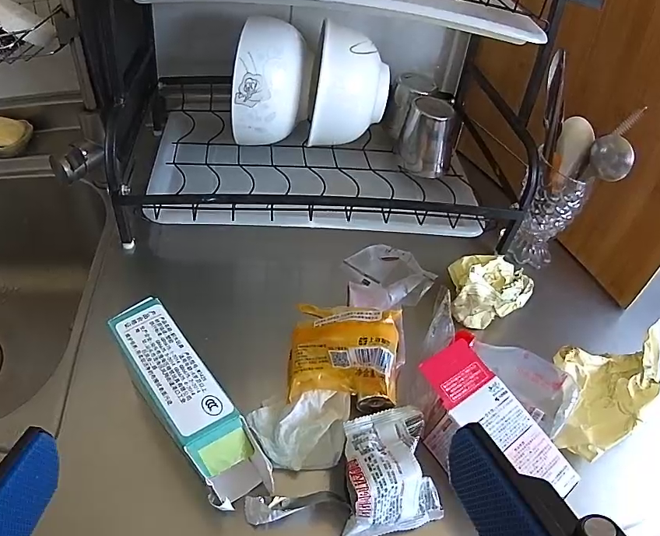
Prompt: Which is closer to where the photo was taken from, the dish rack @ column 308, row 206 or the steel counter @ column 132, row 534?
Response: The steel counter, by the look of it.

Prompt: Which is at a greater distance from the camera, the orange snack bag @ column 344, row 359 or the silver wrapper @ column 385, row 479?
Response: The orange snack bag, I'd say.

Prompt: Camera distance of pixel column 323, row 246?
Response: Estimated at 0.502 m.

Prompt: Work out whether the teal carton @ column 175, row 394 or pixel column 630, row 425 is the more distant one.
Response: The farther one is pixel column 630, row 425.

Prompt: Need depth of pixel column 496, row 54 from the camera.
Response: The camera is 0.544 m from pixel column 496, row 54.

Prompt: camera to pixel column 491, row 216 distance pls
Response: I'd estimate 0.464 m.

Prompt: For this image, determine the depth of pixel column 605, row 160.
Response: It's roughly 0.403 m from the lens.

Prompt: Report the point-to-point distance between the dish rack @ column 308, row 206 and the silver wrapper @ column 385, row 479.
Response: About 0.277 m apart.

